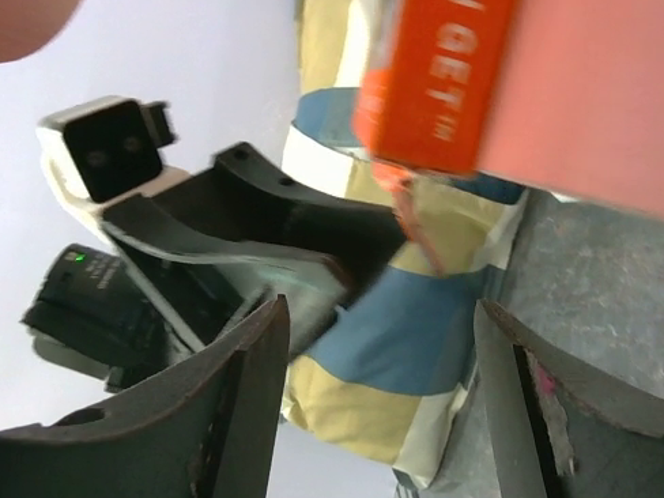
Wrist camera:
From the fingertips, how far forward (along the gripper axis) is the orange razor card, in cm? No need to be exact. Tell me briefly.
The orange razor card is 2 cm ahead.
In image terms, is the orange razor card left of the end effector?
No
